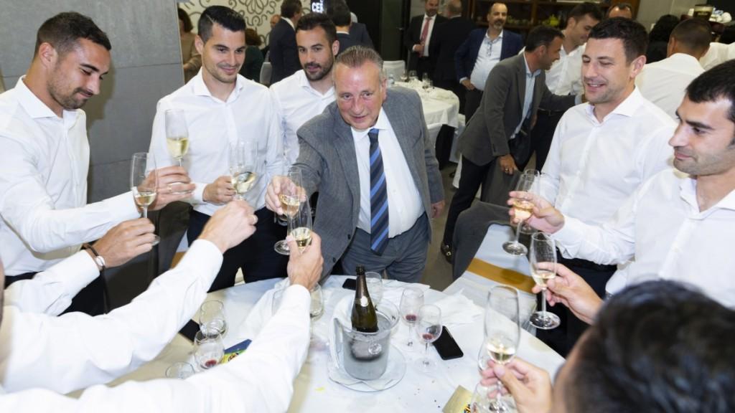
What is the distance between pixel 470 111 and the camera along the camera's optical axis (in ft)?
21.0

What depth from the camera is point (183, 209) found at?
10.5ft

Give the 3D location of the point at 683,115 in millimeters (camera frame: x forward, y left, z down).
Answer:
(1828, -1205, -349)

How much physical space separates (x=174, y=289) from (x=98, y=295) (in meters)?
1.47

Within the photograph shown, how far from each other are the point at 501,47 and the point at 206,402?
6.28 meters

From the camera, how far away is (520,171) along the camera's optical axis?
16.7 ft

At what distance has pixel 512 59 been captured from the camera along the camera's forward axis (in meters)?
4.29

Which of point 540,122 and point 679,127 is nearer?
point 679,127

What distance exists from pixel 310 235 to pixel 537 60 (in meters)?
3.27

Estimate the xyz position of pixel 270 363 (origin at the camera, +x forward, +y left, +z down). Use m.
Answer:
(1.20, 0.24, 0.39)

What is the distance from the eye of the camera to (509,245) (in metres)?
2.76

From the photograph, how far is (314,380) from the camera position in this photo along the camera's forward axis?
1.61 m

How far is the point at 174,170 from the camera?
210 centimetres

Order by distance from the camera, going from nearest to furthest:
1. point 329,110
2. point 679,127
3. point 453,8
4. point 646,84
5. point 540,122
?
1. point 679,127
2. point 329,110
3. point 646,84
4. point 540,122
5. point 453,8

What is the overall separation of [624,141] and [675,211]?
0.72 metres

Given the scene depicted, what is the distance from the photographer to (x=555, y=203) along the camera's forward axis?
2898 mm

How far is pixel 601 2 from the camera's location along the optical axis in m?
8.01

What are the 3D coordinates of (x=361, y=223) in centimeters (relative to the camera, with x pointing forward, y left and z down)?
(268, 3, 9)

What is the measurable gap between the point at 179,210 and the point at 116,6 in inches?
52.3

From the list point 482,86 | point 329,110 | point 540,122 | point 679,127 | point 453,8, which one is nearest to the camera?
point 679,127

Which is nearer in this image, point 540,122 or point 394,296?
point 394,296

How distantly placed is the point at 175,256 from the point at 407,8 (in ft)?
30.0

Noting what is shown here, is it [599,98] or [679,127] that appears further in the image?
[599,98]
